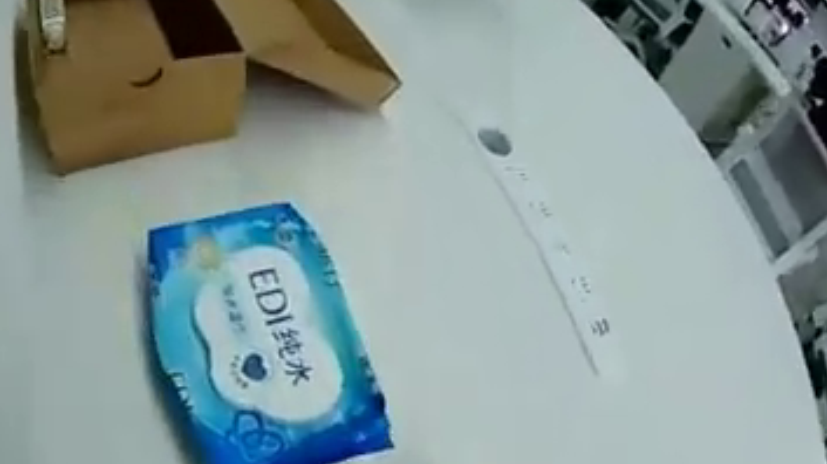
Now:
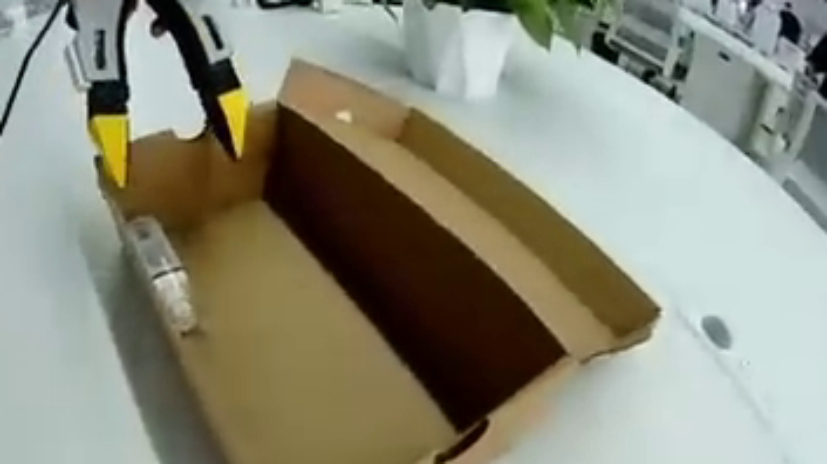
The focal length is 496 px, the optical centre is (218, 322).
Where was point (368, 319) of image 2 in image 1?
[173, 55]
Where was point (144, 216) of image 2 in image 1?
out of view
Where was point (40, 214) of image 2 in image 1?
out of view
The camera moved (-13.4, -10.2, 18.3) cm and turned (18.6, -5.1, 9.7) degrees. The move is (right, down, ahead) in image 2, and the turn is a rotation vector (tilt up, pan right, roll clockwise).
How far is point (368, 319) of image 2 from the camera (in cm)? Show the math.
Same point in image 1: (173, 55)
Lens distortion: too large to triangulate
Depth ~ 32.1 cm
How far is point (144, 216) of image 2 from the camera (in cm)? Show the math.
Same point in image 1: out of view, so can't triangulate
Depth ~ 38.5 cm
